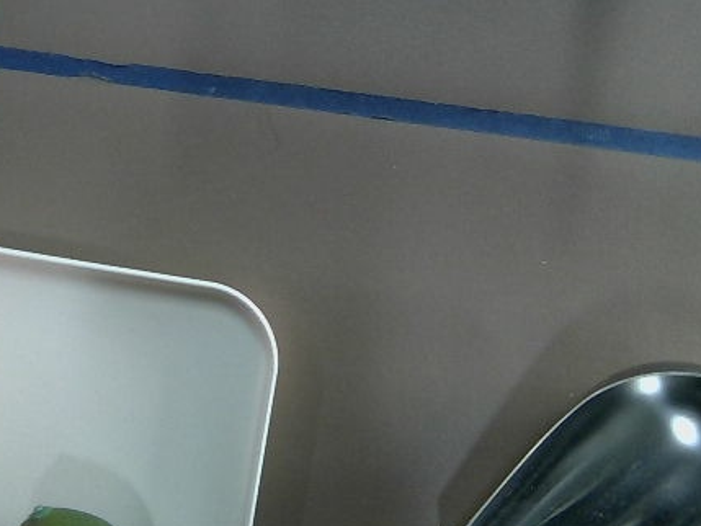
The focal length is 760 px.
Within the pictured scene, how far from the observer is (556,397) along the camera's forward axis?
1.112 ft

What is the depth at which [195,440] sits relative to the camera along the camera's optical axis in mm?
344

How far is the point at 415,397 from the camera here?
0.341 meters

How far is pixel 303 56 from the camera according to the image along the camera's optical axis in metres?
0.333

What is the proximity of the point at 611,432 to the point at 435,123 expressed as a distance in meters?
0.146

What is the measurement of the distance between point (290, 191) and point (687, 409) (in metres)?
0.183

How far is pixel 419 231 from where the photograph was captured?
0.336 m

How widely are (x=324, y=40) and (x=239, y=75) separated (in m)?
0.041

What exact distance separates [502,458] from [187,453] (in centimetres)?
14.2

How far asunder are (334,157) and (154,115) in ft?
0.277

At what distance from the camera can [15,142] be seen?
1.122 ft

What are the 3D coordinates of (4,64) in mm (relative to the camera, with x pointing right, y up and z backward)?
(-161, 92, -340)

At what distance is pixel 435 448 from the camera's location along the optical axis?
343 mm

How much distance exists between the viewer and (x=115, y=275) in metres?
0.341

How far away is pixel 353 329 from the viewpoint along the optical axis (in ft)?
1.117

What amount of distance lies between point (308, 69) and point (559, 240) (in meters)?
0.133

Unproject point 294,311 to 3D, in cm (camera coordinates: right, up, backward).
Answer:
(-2.5, -2.2, -34.1)

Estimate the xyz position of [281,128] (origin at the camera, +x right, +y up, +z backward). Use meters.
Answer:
(-0.031, 0.060, -0.336)
